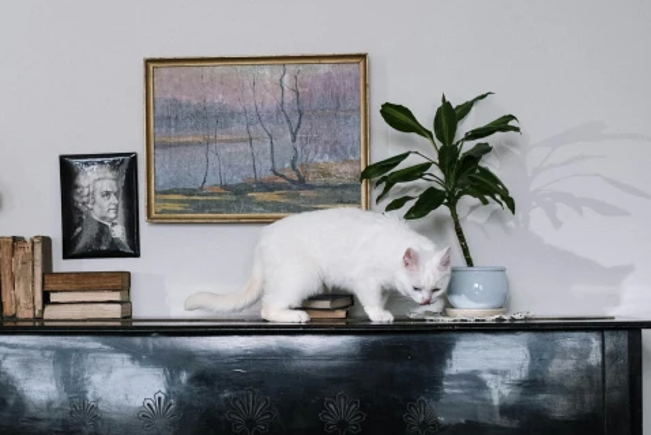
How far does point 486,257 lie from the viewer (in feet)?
9.50

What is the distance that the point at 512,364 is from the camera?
253 centimetres

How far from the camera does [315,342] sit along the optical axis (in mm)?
2535

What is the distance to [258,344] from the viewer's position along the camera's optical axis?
8.35 feet

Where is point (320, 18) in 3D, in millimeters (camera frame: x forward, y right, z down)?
(2925, -15, -606)

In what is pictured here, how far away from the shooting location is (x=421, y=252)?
2615 mm

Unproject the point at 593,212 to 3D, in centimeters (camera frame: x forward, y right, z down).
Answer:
(290, 79, -2)

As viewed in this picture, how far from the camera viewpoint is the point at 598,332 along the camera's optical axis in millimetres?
2519

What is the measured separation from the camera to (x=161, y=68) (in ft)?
9.58

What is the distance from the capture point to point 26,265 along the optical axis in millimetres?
2750

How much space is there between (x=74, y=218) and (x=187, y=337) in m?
0.63

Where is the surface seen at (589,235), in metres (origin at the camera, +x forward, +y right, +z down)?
(2.90, 0.78, 0.05)

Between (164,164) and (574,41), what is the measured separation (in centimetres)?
129

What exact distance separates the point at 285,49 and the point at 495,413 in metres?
1.23

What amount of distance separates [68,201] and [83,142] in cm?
19

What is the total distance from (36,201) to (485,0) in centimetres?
151

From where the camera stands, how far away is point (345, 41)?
2.92 m

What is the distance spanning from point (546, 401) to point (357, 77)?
1.08 meters
